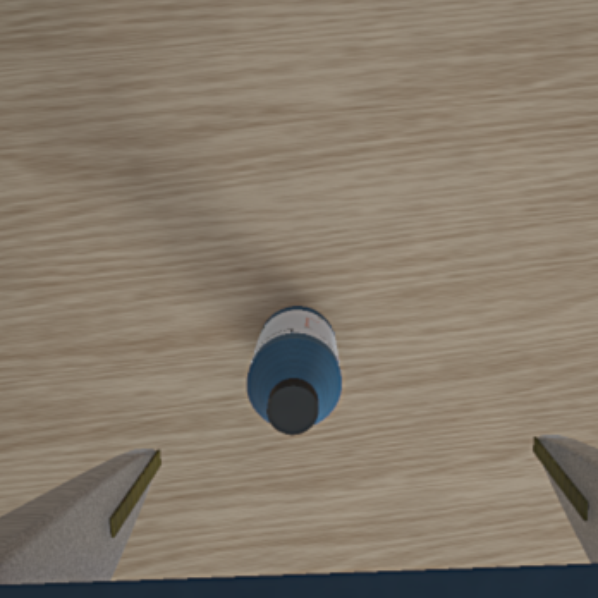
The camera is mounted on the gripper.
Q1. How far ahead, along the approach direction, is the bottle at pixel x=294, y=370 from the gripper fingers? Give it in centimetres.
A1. 19.3

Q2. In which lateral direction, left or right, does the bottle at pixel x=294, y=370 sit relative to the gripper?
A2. left

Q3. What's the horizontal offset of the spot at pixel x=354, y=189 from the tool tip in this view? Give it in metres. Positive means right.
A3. +0.011

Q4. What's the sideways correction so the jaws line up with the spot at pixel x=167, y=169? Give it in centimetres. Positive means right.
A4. -13.3

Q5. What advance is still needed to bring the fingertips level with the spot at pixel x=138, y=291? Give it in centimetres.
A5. 29.8

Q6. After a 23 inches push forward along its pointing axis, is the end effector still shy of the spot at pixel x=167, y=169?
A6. no

